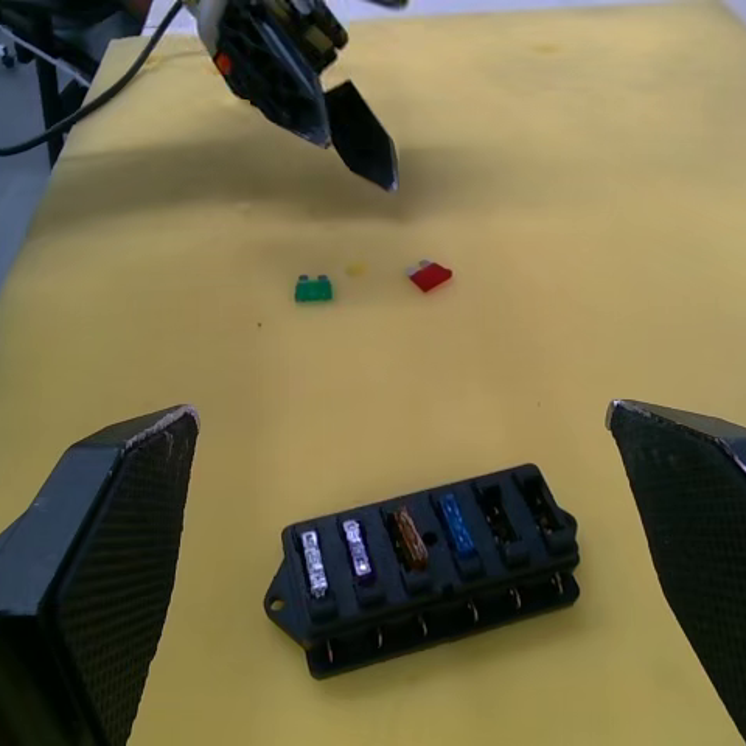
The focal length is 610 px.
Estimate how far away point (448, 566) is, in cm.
18.7
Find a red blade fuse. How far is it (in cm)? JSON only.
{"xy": [428, 275], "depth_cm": 30.6}
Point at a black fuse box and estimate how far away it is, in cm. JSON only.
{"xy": [378, 582], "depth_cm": 18.1}
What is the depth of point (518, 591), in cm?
19.8
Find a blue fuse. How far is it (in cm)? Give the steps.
Pixel: (462, 540)
Edge pixels: (443, 497), (468, 557)
Size in the image = √((468 - 443)² + (557 - 497)²) = 65 px
Physical size ≈ 2.1 cm
Distance from the camera = focal length · physical size / size in the image = 610 · 2.1 / 65 = 19.7 cm
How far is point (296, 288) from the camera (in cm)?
30.0
